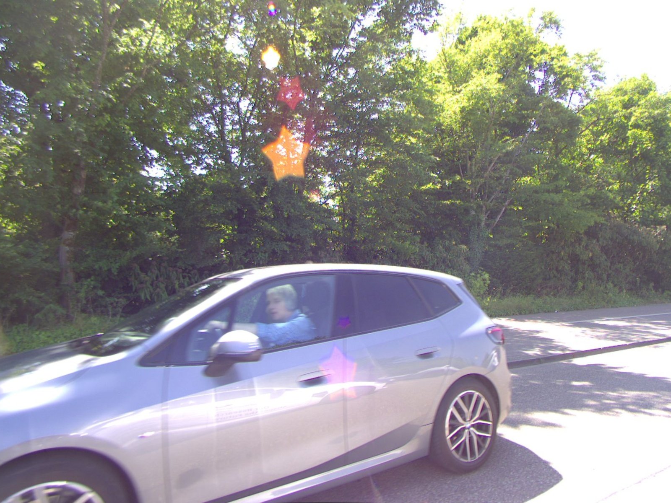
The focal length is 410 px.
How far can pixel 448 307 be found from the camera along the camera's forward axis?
340cm

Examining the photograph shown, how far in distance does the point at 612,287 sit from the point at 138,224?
18571 millimetres

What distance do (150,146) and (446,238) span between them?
10.7 m

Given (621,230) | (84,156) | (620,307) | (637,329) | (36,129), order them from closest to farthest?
(36,129)
(84,156)
(637,329)
(620,307)
(621,230)

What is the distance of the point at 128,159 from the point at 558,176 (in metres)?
18.9

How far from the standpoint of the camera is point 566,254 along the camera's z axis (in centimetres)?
2011

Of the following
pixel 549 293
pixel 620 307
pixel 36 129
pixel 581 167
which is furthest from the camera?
pixel 581 167

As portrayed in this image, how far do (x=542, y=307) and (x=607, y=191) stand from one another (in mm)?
10112

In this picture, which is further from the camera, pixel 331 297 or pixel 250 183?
pixel 250 183

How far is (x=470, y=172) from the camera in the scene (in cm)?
1607

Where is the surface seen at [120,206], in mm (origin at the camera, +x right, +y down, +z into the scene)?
(-4729, -941, 8973)

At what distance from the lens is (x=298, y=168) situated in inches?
465

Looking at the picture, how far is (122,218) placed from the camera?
8.83 metres

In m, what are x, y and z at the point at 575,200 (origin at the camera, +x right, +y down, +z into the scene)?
(10.36, -2.11, 18.04)

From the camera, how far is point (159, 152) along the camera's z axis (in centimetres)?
1120

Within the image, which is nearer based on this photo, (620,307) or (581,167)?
(620,307)

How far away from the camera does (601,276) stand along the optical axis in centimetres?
1946

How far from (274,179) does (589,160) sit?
20.9m

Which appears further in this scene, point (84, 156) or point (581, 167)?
point (581, 167)

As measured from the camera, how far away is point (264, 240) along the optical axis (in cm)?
1044

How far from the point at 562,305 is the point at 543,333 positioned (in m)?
7.01

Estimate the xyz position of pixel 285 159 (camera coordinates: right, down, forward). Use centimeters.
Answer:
(-143, -250, 1170)

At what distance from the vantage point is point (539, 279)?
57.2ft
